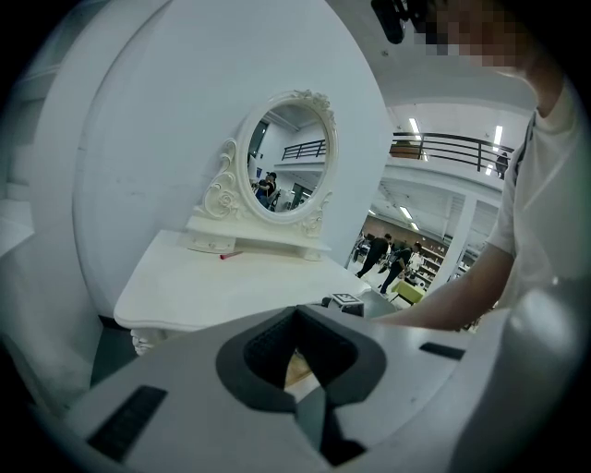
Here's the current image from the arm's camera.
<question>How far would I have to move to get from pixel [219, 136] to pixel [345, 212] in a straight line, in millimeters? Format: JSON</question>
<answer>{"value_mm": 891}</answer>
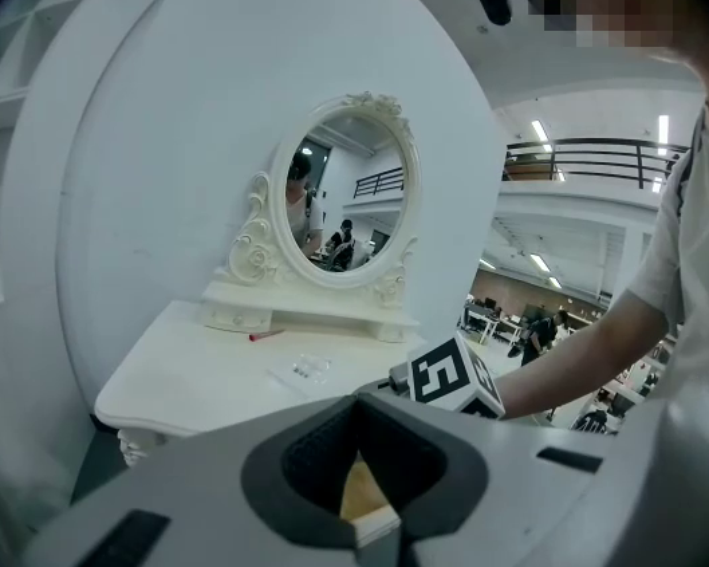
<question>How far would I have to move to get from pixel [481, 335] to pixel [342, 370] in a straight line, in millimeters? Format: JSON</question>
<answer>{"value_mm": 5166}</answer>
